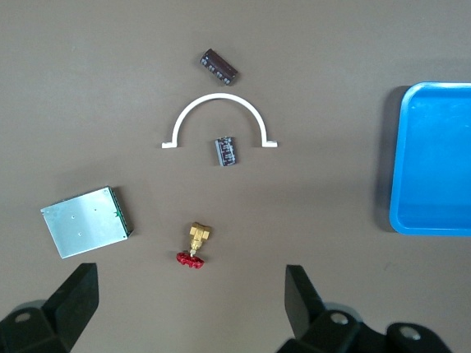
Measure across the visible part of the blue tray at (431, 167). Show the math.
Actual size ≈ 26.3 cm
Edge pixels: (429, 82), (429, 235)
Apparent size = 235 - 82 = 153 px
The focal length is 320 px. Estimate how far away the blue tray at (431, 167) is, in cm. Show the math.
Distance = focal length · actual size / apparent size = 320 · 26.3 / 153 = 55.0 cm
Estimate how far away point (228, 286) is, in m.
0.61
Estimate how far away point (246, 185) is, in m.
0.58
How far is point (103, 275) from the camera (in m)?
0.61
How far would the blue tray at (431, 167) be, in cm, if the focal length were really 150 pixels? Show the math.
Distance = focal length · actual size / apparent size = 150 · 26.3 / 153 = 25.8 cm
